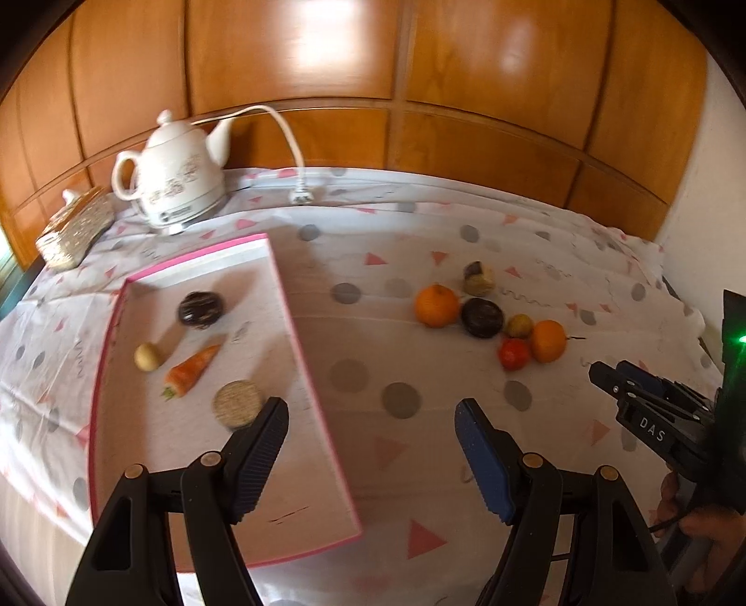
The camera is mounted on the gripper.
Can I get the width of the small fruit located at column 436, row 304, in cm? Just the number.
4.0
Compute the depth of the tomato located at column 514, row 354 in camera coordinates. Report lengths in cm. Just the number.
22.1
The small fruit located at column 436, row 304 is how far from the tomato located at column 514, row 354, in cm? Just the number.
8.0
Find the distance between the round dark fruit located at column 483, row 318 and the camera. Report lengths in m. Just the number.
0.244
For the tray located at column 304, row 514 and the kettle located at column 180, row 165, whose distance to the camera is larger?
kettle
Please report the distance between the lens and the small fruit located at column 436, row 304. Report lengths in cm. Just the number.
23.9
